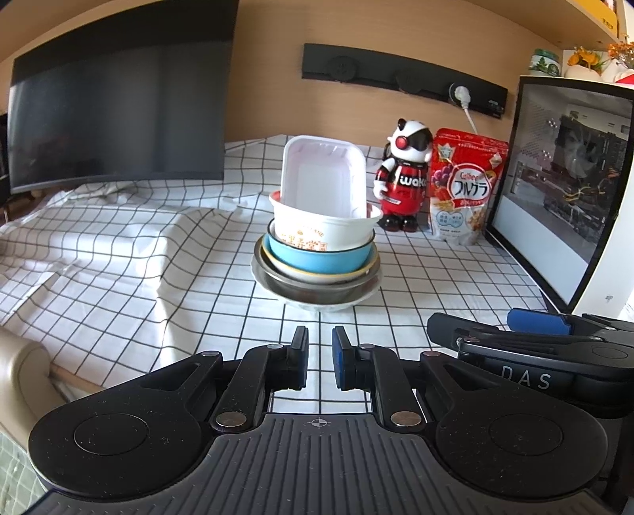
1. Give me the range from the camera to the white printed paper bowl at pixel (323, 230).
about 319 mm
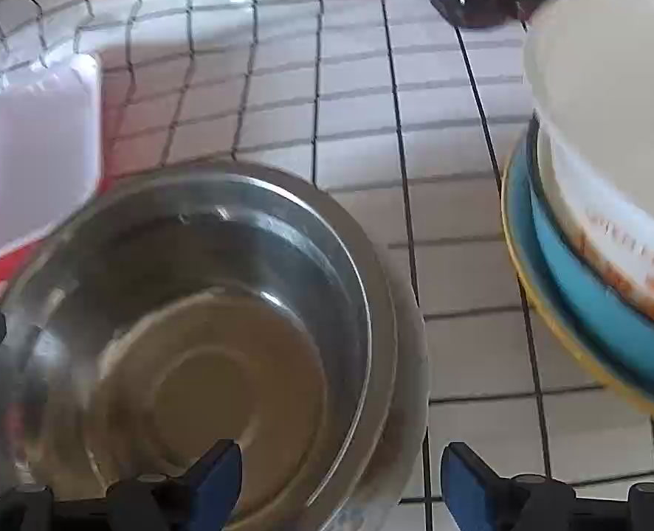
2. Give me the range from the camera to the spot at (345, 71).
about 336 mm
